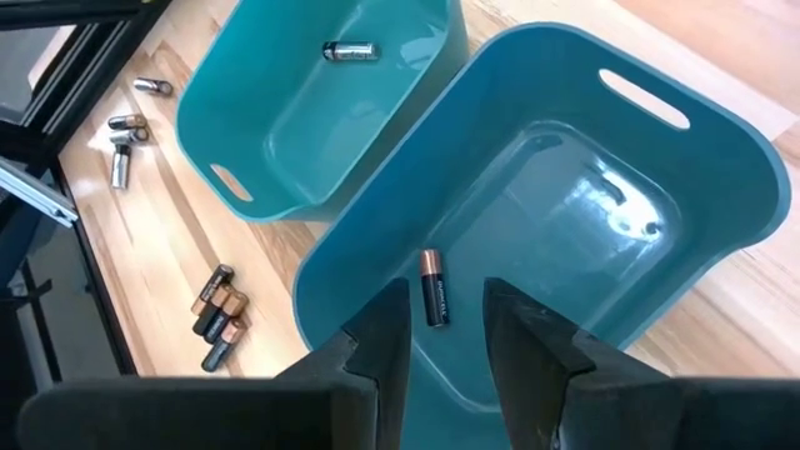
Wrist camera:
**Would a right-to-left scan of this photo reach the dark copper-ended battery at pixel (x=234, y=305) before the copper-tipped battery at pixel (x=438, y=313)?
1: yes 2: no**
2

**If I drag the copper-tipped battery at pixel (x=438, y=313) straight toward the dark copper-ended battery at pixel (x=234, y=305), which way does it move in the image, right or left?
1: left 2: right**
1

